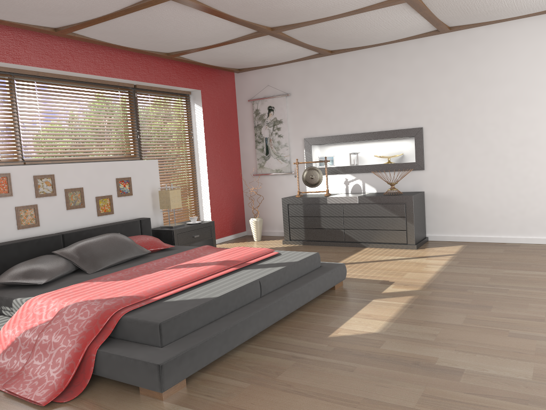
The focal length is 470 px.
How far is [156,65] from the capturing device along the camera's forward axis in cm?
566

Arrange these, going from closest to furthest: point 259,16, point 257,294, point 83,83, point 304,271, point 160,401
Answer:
1. point 160,401
2. point 257,294
3. point 304,271
4. point 259,16
5. point 83,83

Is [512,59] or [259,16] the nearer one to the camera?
[259,16]

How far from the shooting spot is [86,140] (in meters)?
5.04

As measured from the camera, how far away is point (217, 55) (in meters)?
5.45

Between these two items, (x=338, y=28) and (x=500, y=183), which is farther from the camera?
(x=500, y=183)

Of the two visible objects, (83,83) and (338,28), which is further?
(83,83)

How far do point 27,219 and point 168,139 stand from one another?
7.41 feet

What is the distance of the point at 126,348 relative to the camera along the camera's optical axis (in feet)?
7.93

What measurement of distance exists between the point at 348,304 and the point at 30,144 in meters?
3.31

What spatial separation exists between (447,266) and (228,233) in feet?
10.9

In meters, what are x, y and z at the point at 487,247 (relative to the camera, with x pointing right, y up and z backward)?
(2.33, -0.46, -5.15)

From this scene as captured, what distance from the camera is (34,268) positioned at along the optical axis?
11.4 feet

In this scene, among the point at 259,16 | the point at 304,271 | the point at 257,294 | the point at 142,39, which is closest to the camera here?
the point at 257,294

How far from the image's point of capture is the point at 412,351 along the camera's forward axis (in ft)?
8.53

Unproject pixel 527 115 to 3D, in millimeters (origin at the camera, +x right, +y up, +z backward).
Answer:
(2725, 958, -5071)

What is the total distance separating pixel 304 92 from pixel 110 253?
3.62 meters

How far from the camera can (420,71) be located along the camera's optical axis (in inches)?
220

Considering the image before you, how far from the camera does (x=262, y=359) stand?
2.63 meters

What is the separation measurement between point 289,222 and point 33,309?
3.68 metres

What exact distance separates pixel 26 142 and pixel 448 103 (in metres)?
4.50

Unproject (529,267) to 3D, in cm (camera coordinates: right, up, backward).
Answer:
(228, -55, -420)

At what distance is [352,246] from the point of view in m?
5.68
